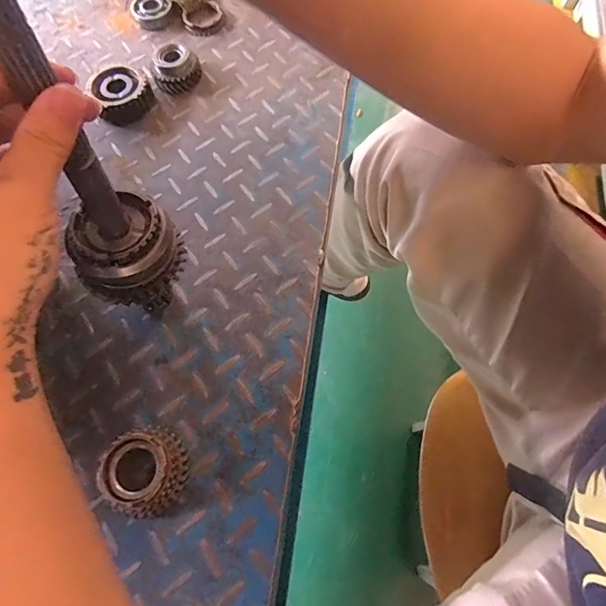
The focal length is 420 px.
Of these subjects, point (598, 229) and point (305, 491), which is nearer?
point (598, 229)

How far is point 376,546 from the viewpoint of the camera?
0.906m

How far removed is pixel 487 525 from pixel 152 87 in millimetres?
671

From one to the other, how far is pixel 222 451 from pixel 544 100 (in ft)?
1.097

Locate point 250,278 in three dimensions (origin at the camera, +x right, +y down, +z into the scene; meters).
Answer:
(-0.049, -0.023, 0.393)

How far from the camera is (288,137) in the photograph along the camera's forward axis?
0.462 m

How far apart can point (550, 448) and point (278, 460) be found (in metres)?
0.290

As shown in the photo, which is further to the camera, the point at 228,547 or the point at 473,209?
the point at 473,209

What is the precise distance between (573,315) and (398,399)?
683 mm

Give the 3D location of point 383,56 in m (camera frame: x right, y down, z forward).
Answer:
(0.045, -0.136, 0.233)

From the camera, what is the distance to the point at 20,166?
17.6cm

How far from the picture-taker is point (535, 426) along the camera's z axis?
0.444 m

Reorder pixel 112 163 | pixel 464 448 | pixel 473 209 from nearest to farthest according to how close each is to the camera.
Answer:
pixel 473 209 < pixel 112 163 < pixel 464 448

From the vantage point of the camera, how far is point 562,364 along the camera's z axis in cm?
41.4

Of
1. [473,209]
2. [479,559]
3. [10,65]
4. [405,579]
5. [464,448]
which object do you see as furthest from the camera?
[405,579]

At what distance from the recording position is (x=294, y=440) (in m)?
0.333

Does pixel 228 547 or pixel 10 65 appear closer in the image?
pixel 10 65

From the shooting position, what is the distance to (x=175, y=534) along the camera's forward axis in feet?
1.008

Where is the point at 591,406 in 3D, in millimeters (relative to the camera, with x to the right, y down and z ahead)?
(287, 103, 419)

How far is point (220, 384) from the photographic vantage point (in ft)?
1.158

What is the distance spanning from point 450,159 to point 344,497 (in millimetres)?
808

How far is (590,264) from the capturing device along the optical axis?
1.214 feet

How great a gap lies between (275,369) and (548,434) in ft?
0.978
